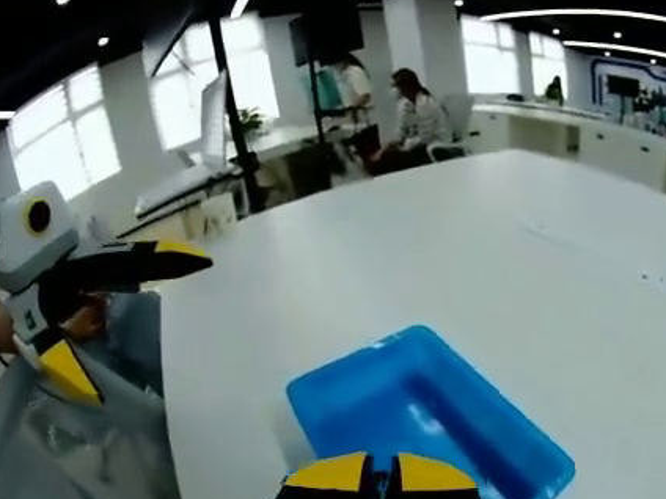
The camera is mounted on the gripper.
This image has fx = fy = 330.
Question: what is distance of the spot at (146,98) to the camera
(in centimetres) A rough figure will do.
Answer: 322 centimetres

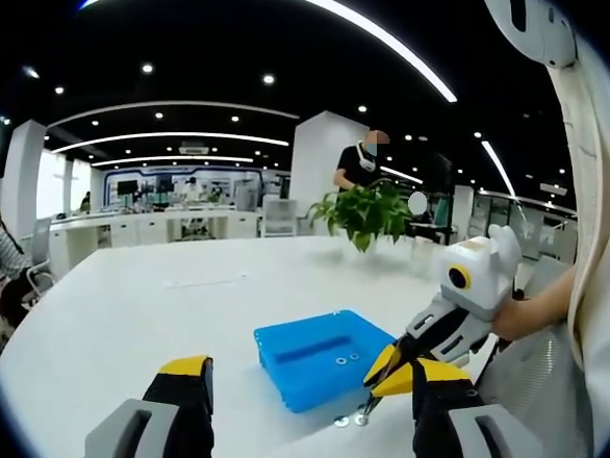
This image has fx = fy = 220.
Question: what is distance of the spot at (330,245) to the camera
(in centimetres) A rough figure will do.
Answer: 117 centimetres

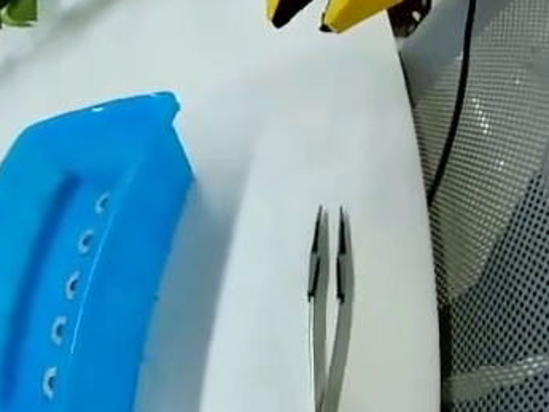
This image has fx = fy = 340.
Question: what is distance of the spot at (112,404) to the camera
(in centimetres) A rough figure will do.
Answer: 10 centimetres

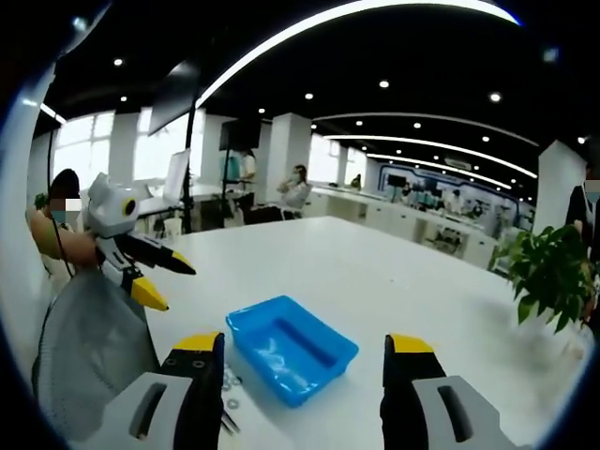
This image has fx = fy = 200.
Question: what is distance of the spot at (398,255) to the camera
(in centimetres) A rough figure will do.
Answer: 77 centimetres

